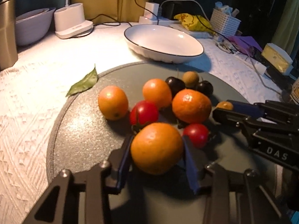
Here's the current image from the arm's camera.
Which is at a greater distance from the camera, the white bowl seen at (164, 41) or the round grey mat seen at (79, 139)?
the white bowl

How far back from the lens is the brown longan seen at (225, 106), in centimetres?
15.6 centimetres

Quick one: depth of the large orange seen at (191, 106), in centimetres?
13.4 centimetres

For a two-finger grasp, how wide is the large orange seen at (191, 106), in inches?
1.7 inches

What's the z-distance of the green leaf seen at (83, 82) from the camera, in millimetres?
171 millimetres

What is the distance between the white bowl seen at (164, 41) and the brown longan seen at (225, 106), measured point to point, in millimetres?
227 millimetres

